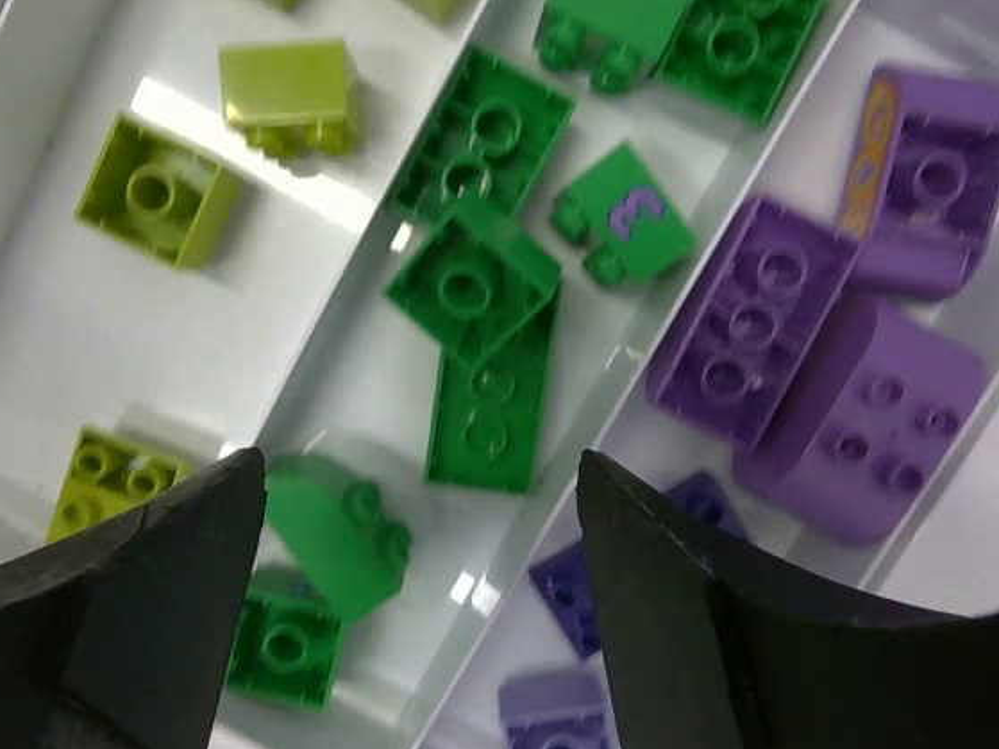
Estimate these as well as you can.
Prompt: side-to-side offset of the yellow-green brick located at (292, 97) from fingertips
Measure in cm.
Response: 3.3 centimetres left

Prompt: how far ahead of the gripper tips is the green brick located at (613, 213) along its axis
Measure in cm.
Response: About 6.4 centimetres

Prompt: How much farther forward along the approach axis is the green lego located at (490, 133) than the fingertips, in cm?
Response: About 9.1 centimetres

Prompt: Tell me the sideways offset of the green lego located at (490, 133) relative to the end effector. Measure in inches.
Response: 0.7 inches right

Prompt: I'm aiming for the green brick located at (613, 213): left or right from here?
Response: Right

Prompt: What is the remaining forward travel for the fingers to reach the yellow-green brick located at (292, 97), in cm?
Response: About 8.5 centimetres

